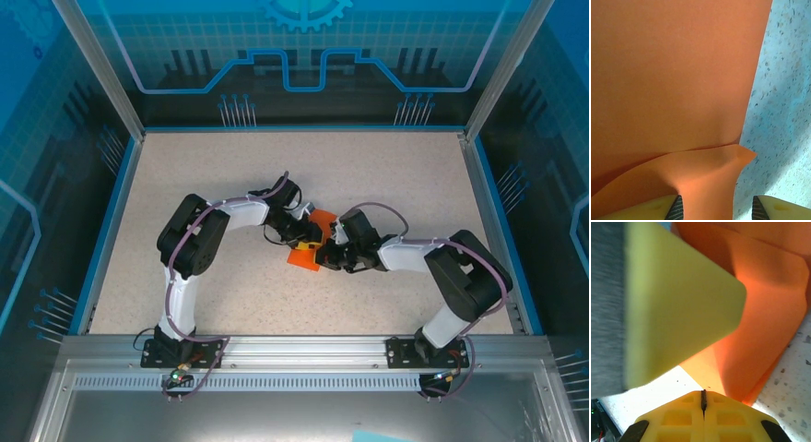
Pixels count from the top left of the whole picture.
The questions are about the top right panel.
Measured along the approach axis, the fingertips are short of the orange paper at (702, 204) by 1.2 centimetres.
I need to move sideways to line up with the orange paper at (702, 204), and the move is 0.7 centimetres left.
